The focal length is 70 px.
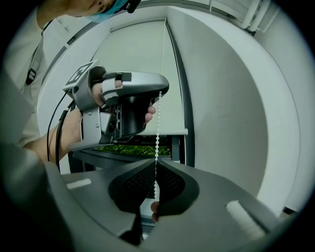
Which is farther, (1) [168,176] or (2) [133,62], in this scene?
(2) [133,62]

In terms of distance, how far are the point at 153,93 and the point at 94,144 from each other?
11.5 centimetres

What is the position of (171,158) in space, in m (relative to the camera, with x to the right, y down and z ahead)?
(0.058, 0.137, 0.283)

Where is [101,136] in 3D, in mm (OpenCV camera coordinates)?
(-72, 15, 83)

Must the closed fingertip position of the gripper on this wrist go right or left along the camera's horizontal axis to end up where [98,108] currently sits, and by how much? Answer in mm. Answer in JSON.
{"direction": "left", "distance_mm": 68}

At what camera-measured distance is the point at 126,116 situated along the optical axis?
12.9 centimetres

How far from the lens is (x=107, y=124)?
0.280 feet

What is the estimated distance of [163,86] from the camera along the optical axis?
106mm

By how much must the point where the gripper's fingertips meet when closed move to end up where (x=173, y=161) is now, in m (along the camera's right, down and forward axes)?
(0.072, 0.095, 0.171)

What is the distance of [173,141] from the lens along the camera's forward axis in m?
0.294

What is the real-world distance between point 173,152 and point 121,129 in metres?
0.230

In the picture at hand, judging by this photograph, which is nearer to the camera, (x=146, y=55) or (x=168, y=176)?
(x=168, y=176)

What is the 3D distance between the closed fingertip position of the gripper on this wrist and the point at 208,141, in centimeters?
14.5

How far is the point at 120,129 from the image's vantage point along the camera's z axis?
126 mm

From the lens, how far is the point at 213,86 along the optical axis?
12.8 centimetres

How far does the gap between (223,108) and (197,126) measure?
0.422 feet

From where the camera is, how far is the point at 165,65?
30.1cm

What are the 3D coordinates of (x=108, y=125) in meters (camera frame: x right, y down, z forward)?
(-0.064, 0.001, 0.088)

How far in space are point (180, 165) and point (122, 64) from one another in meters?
0.504

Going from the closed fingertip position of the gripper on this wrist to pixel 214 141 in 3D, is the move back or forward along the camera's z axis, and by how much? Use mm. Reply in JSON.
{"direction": "forward", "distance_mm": 31}

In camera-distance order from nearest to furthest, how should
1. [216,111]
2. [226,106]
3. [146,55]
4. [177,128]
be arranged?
[226,106] < [216,111] < [177,128] < [146,55]

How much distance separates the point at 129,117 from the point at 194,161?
26.0 centimetres

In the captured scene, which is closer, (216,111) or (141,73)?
(141,73)

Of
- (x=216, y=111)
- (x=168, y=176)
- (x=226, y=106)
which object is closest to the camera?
(x=168, y=176)

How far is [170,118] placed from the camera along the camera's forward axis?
26.7cm

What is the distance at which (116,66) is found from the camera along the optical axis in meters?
0.320

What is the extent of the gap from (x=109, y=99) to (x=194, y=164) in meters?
0.311
